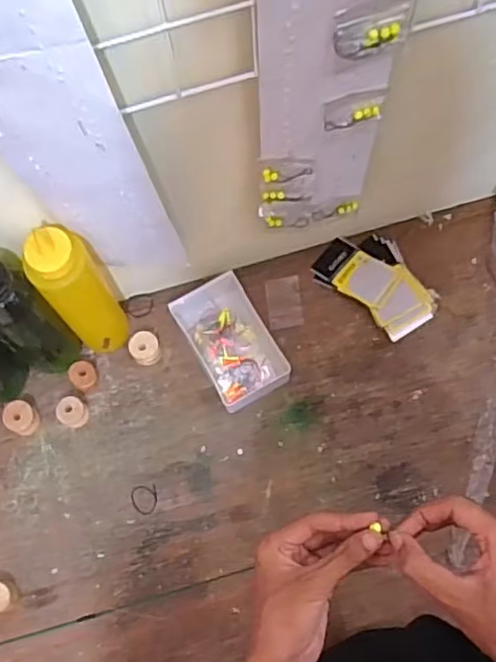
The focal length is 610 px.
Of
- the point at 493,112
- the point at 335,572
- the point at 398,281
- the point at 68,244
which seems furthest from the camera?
the point at 398,281

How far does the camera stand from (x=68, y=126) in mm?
459

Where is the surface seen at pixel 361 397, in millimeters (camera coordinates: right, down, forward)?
(127, 82, 686)

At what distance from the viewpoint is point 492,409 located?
66.8cm

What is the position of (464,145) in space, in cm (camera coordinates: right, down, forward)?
(22.0, -17.5, 68.2)

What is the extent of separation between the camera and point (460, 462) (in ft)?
2.137

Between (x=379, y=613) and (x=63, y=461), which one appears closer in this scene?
(x=379, y=613)

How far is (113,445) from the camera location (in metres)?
0.682

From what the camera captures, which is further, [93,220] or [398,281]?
[398,281]

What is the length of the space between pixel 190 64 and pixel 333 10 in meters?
0.103

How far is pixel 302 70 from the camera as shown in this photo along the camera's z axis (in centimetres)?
48.4

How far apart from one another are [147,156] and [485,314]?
407 millimetres

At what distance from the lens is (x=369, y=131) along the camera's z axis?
1.864 feet

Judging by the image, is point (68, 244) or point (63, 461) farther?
point (63, 461)

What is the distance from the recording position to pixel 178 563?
631mm

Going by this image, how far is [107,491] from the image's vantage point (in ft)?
2.174

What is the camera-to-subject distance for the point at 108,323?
699 millimetres

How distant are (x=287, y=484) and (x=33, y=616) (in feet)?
1.032

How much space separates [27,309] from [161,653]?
0.380m

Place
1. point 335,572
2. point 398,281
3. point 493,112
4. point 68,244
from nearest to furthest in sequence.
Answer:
point 335,572, point 68,244, point 493,112, point 398,281

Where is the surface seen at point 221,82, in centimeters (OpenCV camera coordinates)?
(-2.0, -17.1, 50.3)

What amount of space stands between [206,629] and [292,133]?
484 millimetres

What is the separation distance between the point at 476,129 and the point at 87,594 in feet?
2.044
